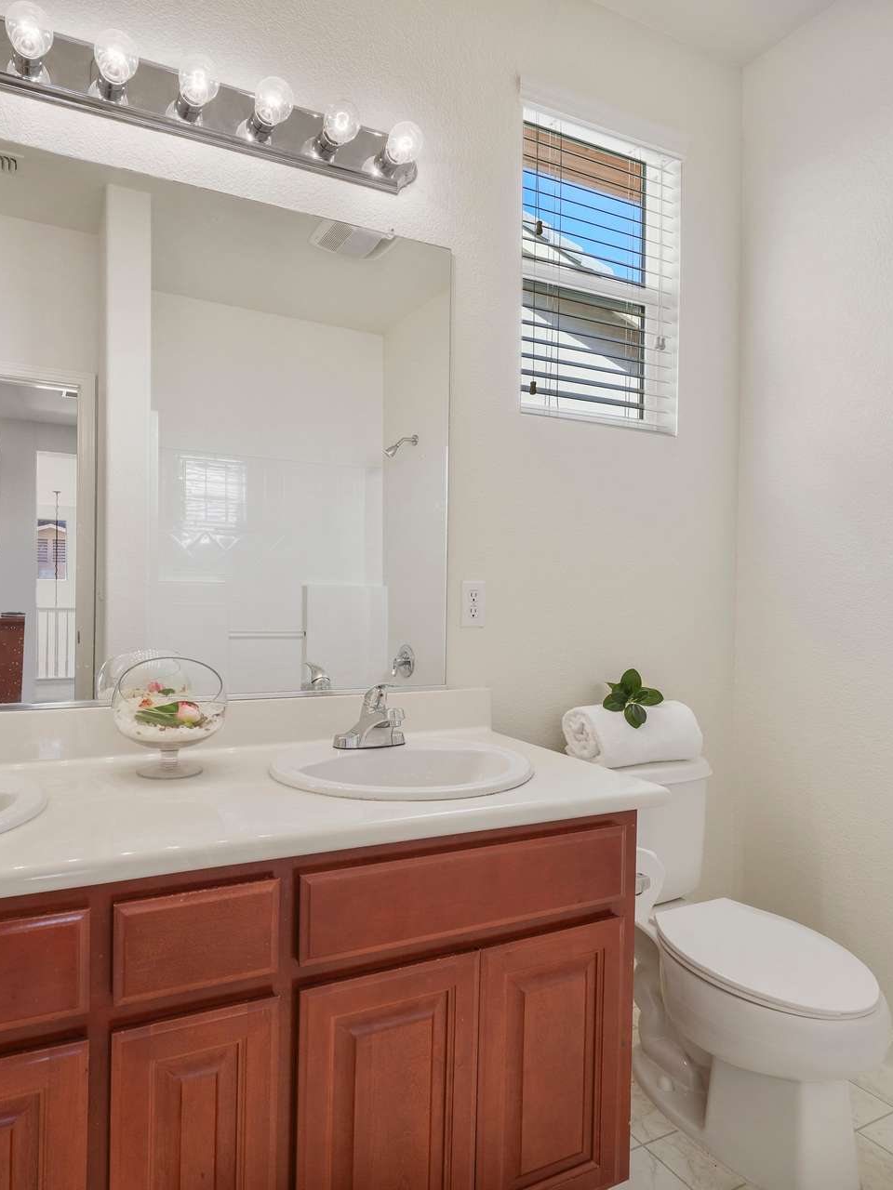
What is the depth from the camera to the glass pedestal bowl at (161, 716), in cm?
135.1
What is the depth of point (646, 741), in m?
1.847
